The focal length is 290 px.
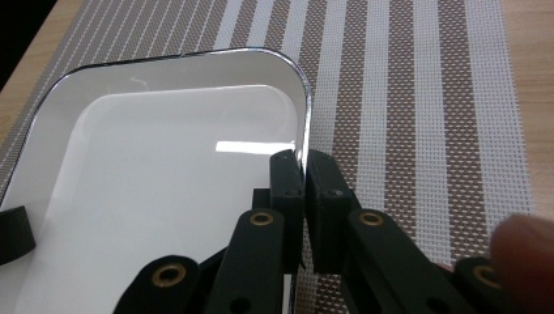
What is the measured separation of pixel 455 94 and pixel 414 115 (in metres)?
0.019

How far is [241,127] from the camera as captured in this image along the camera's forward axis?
131 mm

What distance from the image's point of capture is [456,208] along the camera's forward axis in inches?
4.09

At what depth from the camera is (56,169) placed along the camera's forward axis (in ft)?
0.521

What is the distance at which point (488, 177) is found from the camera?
0.105 meters

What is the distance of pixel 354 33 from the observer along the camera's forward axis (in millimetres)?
149

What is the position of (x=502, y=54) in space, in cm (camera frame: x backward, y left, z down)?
(-12.2, -9.7, -4.4)

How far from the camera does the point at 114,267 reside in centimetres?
11.7

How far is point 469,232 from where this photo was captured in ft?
0.327

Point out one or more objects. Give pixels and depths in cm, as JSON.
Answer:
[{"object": "tray", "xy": [150, 170], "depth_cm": 14.0}]

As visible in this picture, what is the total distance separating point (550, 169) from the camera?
10.0 centimetres

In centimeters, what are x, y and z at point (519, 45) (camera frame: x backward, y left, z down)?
(-12.1, -10.4, -4.8)

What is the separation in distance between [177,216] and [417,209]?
0.096m

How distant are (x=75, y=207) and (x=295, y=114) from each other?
123 millimetres

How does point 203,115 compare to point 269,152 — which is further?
point 203,115

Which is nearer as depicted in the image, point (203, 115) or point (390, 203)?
point (390, 203)
